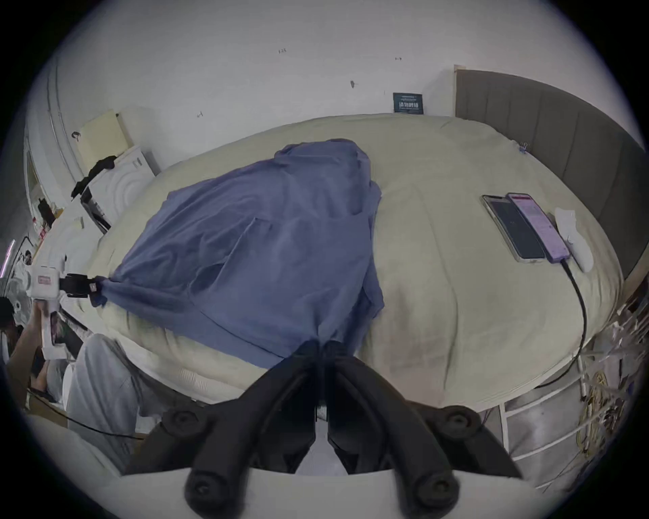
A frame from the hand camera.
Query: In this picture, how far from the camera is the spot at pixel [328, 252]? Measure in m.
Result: 0.218 m
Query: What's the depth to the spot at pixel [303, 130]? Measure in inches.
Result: 26.5 in
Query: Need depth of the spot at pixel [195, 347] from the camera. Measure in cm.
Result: 17.6 cm
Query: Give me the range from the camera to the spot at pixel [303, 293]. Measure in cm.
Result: 19.1 cm
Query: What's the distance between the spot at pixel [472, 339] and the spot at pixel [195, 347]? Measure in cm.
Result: 29.7 cm
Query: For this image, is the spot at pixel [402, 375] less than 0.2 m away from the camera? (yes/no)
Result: yes
